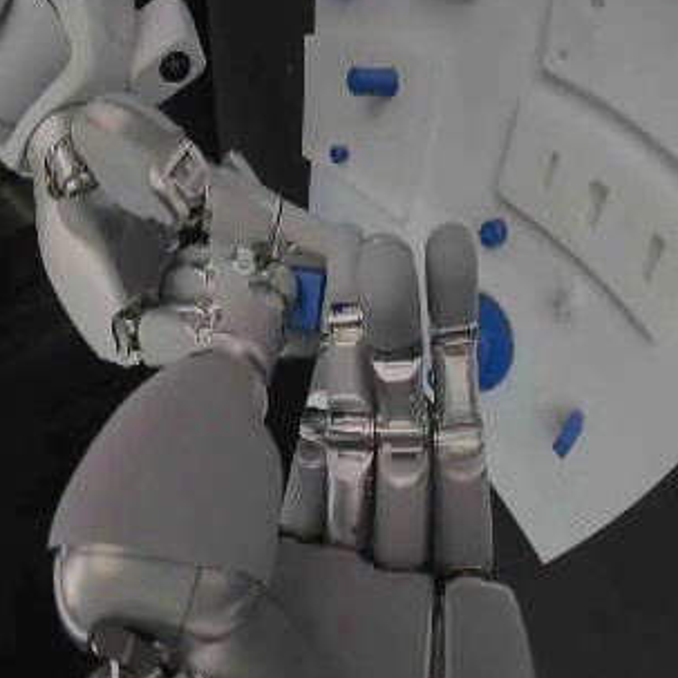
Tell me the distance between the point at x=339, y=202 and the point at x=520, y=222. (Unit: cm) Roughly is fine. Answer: 19
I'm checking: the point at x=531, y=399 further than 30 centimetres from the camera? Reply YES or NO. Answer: NO
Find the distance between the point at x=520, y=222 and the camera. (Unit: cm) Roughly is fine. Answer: 17
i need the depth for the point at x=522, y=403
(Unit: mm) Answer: 202
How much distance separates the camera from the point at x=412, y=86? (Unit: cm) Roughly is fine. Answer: 18
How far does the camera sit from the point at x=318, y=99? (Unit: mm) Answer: 261
